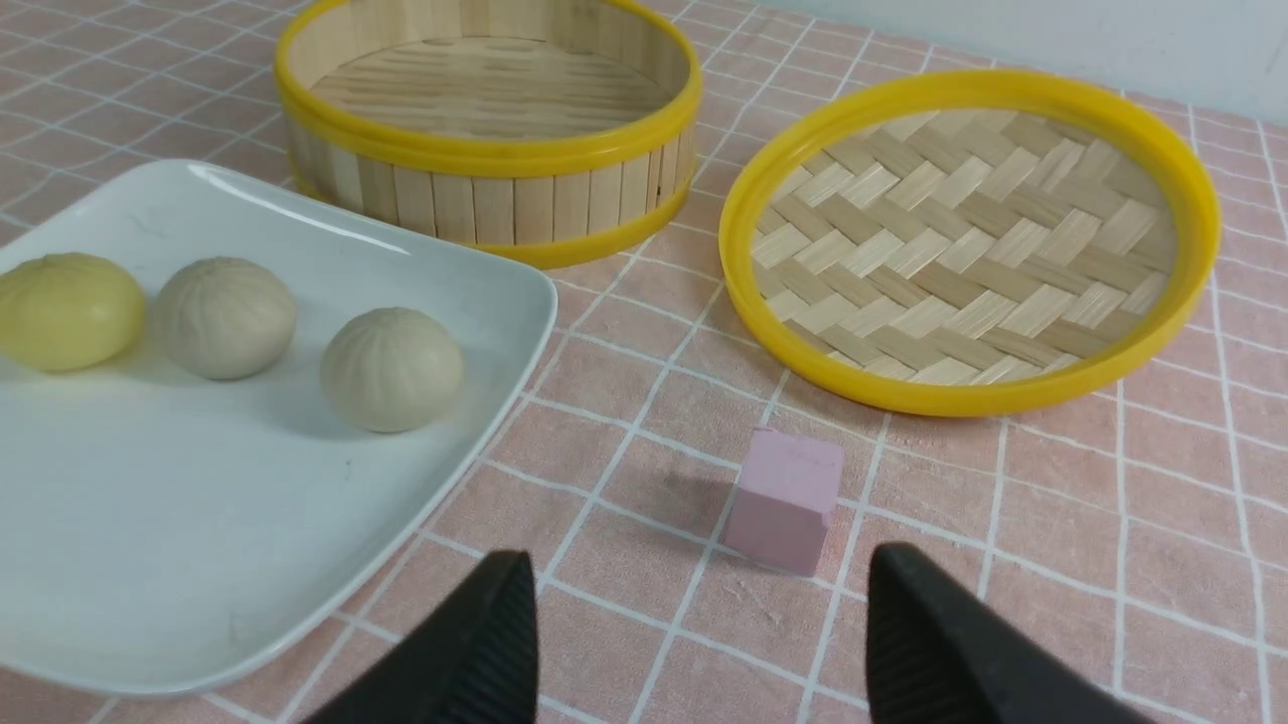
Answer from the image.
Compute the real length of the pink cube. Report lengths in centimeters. 5
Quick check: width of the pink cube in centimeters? 3
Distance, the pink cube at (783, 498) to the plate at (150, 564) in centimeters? 21
